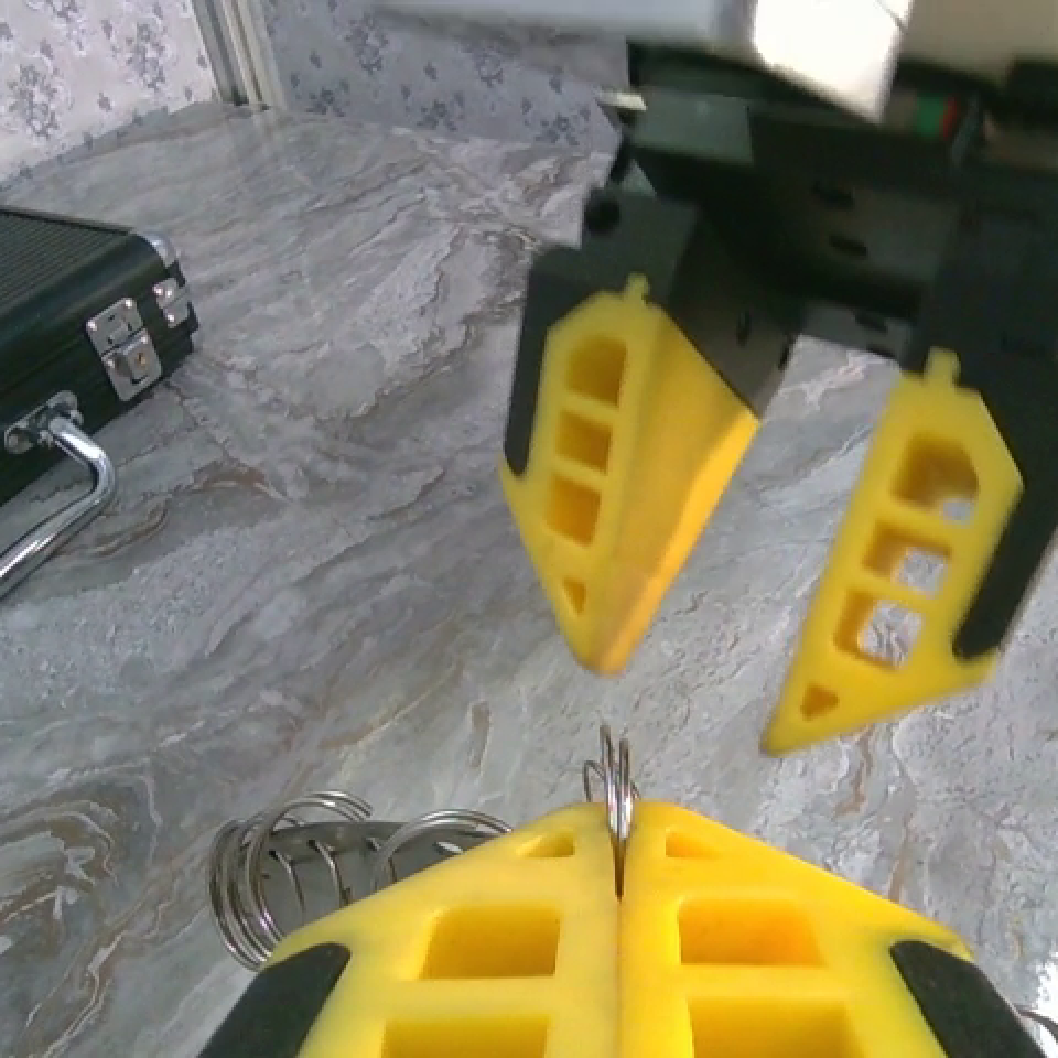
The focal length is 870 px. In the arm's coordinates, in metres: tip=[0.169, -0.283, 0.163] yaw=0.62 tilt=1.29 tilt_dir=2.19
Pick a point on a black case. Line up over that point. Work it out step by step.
Black case: pixel (14, 307)
Spot straight below the gripper: below the picture
Error right in the picture ≈ -0.241 m
Error up in the picture ≈ 0.268 m
Picture right, in the arm's axes = (cos(yaw), sin(yaw)) = (cos(0.62), sin(0.62)) = (0.814, 0.581)
Picture up, in the arm's axes = (-sin(yaw), cos(yaw)) = (-0.581, 0.814)
Move = error right * picture right + error up * picture up = -0.241 * (0.814, 0.581) + 0.268 * (-0.581, 0.814) = (-0.352, 0.078) m
Target = tip + move = (0.169, -0.283) + (-0.352, 0.078) = (-0.183, -0.205) m
Distance to move = sqrt((-0.352)^2 + 0.078^2) = 0.361 m
Lined up before the move (within 0.02 m)? 0.361 >= 0.02, so no
